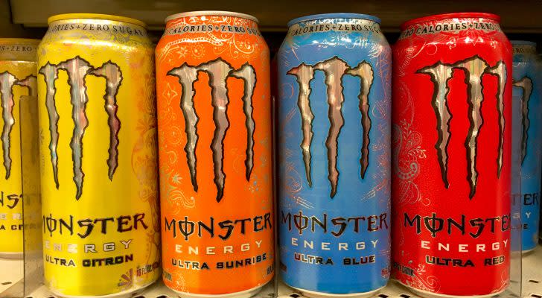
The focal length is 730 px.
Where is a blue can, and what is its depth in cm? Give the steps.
Pixel: (335, 154)
Edge pixels: (333, 13), (333, 295)
Span in pixels = 295 − 13 = 282 px
Real span ≈ 15.6 cm
Depth = focal length × real span ÷ span in pixels = 730 × 15.6 ÷ 282 = 40.4 cm
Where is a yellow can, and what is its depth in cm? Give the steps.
Pixel: (97, 156)
Edge pixels: (95, 16), (100, 295)
Span in pixels = √((100 − 95)² + (295 − 16)²) = 279 px
Real span ≈ 15.4 cm
Depth = focal length × real span ÷ span in pixels = 730 × 15.4 ÷ 279 = 40.3 cm
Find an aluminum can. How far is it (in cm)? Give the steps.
Pixel: (216, 154)
Edge pixels: (211, 11), (218, 295)
Span in pixels = √((218 − 211)² + (295 − 11)²) = 284 px
Real span ≈ 15.6 cm
Depth = focal length × real span ÷ span in pixels = 730 × 15.6 ÷ 284 = 40.1 cm
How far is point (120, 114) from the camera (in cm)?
40.3
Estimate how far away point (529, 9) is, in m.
0.494
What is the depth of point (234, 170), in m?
0.402
